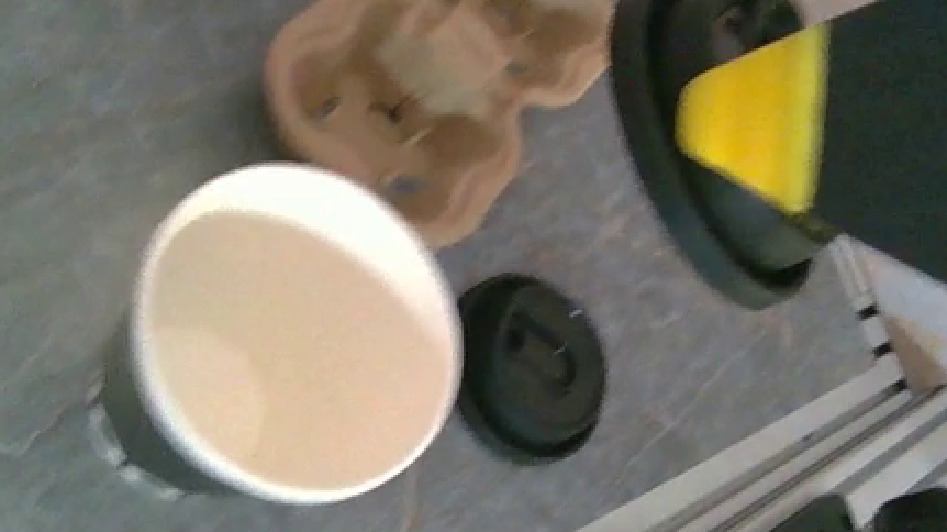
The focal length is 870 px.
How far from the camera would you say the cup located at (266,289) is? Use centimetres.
26.1 centimetres.
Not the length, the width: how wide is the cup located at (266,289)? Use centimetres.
8.8 centimetres.
